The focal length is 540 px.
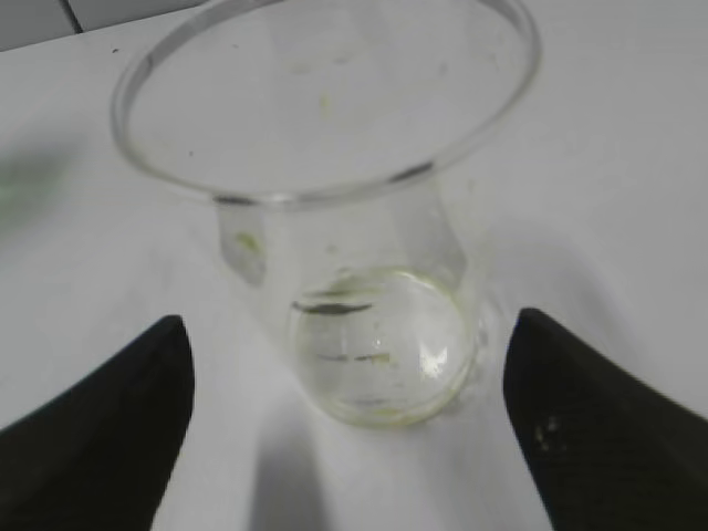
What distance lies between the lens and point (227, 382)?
16.0 cm

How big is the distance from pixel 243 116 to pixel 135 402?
185 millimetres

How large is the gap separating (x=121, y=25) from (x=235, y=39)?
8.6 cm

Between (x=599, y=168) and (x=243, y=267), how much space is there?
133mm

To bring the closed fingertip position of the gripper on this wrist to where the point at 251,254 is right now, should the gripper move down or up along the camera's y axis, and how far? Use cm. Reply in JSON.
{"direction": "up", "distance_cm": 2.2}

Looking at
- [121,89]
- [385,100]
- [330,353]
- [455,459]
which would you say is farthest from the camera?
[121,89]

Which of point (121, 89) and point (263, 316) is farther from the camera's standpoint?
point (121, 89)

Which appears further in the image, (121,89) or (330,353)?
(121,89)

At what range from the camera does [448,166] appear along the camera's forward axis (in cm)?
21.2

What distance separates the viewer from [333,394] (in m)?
0.153

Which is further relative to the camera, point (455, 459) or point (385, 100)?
point (385, 100)

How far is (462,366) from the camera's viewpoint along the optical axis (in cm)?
15.3

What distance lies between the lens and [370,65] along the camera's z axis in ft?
0.884

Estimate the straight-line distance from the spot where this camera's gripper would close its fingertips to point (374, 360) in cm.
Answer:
3.9

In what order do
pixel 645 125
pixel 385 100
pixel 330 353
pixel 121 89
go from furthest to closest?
pixel 121 89 → pixel 385 100 → pixel 645 125 → pixel 330 353

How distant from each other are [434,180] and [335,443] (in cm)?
10.6

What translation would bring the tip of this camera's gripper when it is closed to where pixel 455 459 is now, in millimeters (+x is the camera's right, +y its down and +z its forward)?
(26, 28, 16)

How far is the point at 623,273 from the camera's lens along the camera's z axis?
168 mm

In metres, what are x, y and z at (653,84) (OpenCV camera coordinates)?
(0.124, -0.067, 0.229)

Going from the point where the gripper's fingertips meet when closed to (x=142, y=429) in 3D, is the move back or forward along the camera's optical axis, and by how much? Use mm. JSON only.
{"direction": "back", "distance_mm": 27}

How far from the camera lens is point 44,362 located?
17.4 centimetres

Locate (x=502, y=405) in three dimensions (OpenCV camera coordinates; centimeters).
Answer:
(3.9, 4.2, 14.4)

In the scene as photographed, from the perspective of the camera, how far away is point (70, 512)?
0.070 m

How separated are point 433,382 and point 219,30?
0.252 metres

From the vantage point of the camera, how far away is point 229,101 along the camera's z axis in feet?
0.866

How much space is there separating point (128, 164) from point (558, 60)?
199mm

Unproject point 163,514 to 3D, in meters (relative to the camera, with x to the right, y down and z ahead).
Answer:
(-0.048, 0.067, 0.137)
